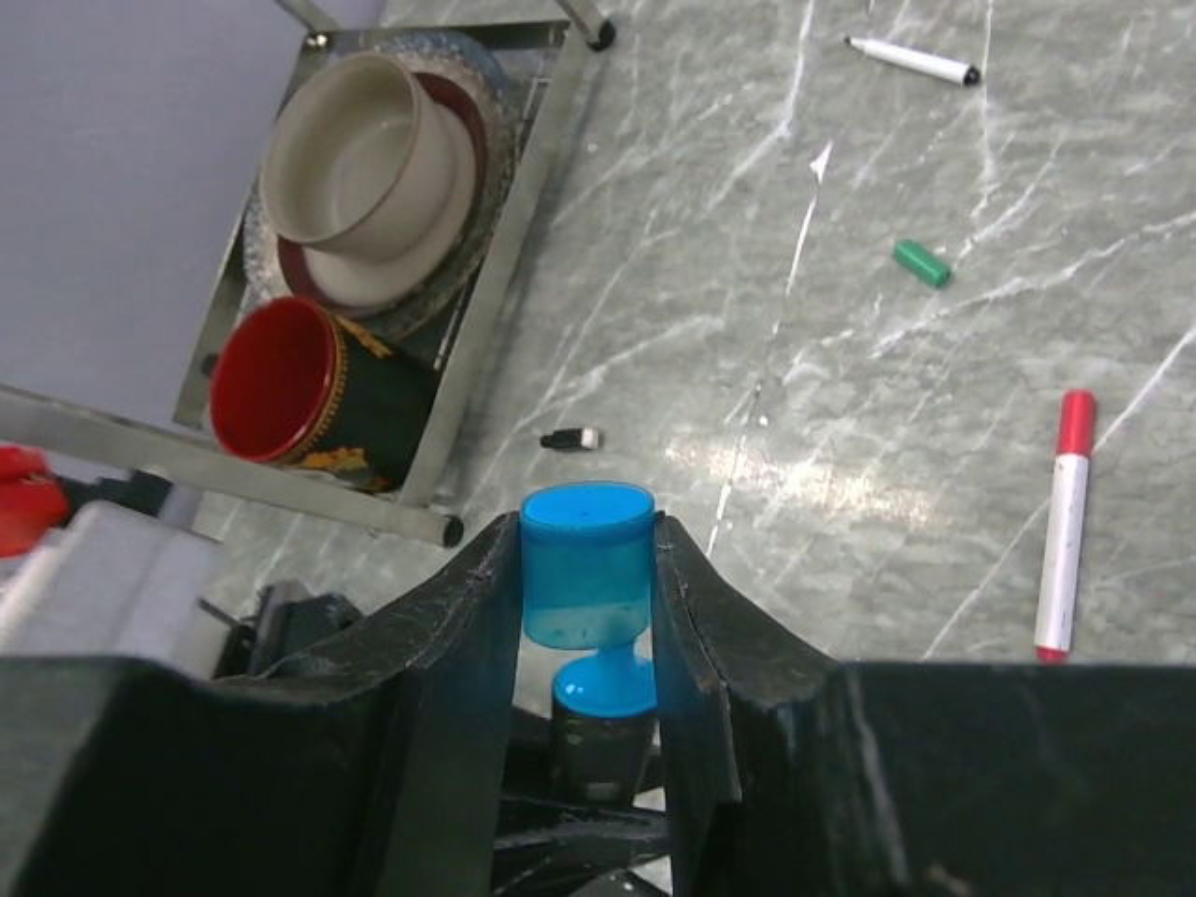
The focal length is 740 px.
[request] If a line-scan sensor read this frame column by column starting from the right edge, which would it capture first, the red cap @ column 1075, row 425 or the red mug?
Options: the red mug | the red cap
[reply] the red cap
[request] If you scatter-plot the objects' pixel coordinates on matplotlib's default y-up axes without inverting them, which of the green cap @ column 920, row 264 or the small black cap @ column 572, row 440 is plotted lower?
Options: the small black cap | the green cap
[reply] the green cap
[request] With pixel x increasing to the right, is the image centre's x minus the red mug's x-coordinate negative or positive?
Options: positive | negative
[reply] positive
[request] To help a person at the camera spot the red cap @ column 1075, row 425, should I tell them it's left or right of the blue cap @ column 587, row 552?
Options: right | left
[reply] right
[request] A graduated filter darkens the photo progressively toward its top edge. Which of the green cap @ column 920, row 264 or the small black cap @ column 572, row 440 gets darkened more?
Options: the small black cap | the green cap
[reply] the green cap
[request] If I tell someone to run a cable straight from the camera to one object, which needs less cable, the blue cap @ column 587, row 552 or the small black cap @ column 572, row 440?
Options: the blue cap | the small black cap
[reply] the blue cap
